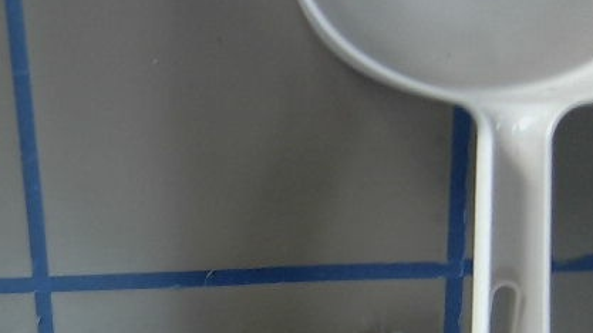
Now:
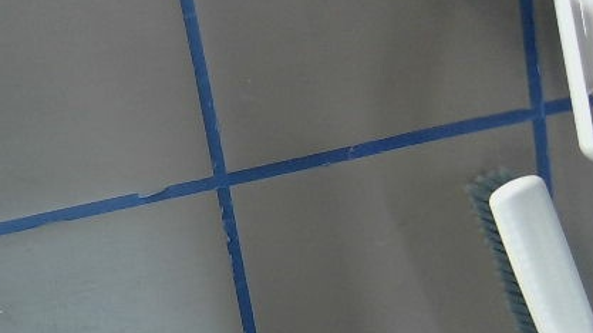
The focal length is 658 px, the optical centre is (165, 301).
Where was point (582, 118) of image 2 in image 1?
[477, 321]
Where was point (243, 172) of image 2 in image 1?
[70, 279]
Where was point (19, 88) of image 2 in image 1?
out of view
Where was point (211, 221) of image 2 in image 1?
[23, 330]
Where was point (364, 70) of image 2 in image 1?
[244, 175]
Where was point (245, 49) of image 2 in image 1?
[91, 125]
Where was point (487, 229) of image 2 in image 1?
out of view
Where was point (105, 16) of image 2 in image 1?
out of view
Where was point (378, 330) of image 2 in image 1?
out of view
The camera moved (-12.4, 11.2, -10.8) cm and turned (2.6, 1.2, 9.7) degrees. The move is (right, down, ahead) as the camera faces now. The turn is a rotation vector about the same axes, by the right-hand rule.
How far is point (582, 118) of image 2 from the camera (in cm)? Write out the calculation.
Match in image 1: (477, 321)
Lens distortion: small
Without the rotation = (477, 321) rotated by (-2.6, -1.2, -9.7) degrees = (462, 299)
Parallax in y = 299 - 118 = 181 px
Pixels from centre = 299 - 301 = -2 px
Depth = (focal length * move down - pixels from centre * move ahead) / parallax = (658 * 11.2 - (-2) * (-10.8)) / 181 = (7369.6 - 21.6) / 181 = 7348 / 181 = 40.6 cm
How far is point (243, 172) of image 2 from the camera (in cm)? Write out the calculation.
Match in image 1: (70, 279)
Lens distortion: small
Without the rotation = (70, 279) rotated by (-2.6, -1.2, -9.7) degrees = (56, 326)
Parallax in x = 56 - 243 = -187 px
Pixels from centre = 56 - 165 = -109 px
Depth = (focal length * move right - pixels from centre * move ahead) / parallax = (658 * (-12.4) - (-109) * (-10.8)) / (-187) = (-8159.2 - 1177.2) / (-187) = -9336.4 / (-187) = 49.9 cm
